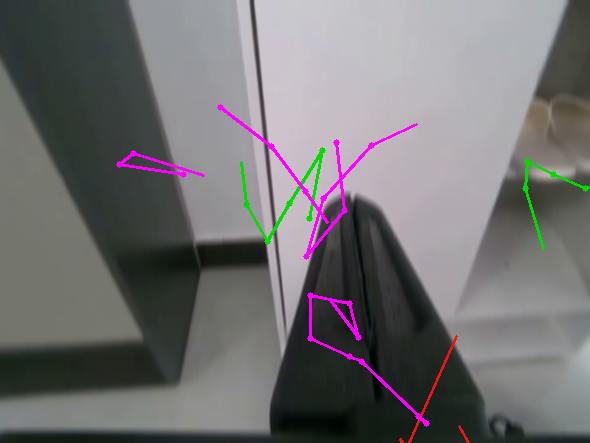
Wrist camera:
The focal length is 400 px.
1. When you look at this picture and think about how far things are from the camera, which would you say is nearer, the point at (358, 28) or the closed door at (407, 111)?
The point at (358, 28) sits closer.
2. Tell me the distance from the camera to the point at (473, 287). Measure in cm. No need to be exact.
Close to 60cm.
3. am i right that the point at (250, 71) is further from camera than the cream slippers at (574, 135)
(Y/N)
N.
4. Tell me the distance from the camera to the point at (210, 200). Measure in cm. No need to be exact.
74cm from the camera.
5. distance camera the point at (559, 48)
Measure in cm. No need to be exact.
Estimated at 58cm.
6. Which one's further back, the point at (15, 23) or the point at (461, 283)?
The point at (461, 283) is the more distant one.
